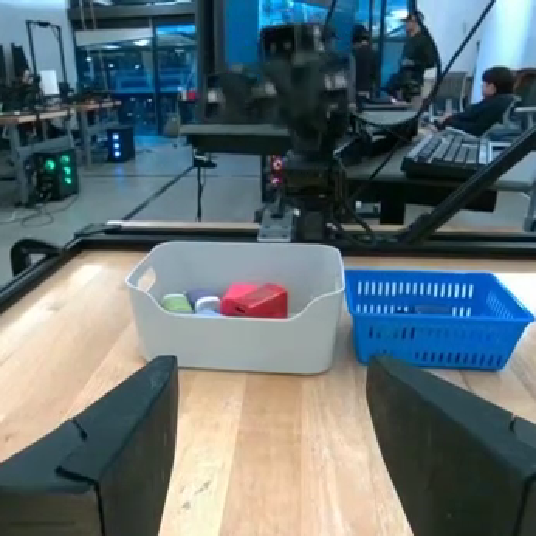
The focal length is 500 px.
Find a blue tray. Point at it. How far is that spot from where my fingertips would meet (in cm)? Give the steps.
Where the fingertips would meet: at (270, 371), depth ≈ 11.0 cm
Blue tray: at (439, 318), depth ≈ 42.0 cm
Ahead = object depth - fingertip depth = 42.0 - 11.0 = 31.0 cm
Right of the fingertips ≈ 17.1 cm
Down from the fingertips ≈ 1.0 cm
Distance = √(ahead² + right² + down²) = √(31.0² + 17.1² + 1.0²) = 35.4 cm
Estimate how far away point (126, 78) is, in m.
4.948
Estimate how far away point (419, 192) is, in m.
0.942
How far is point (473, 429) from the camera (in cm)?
7.0
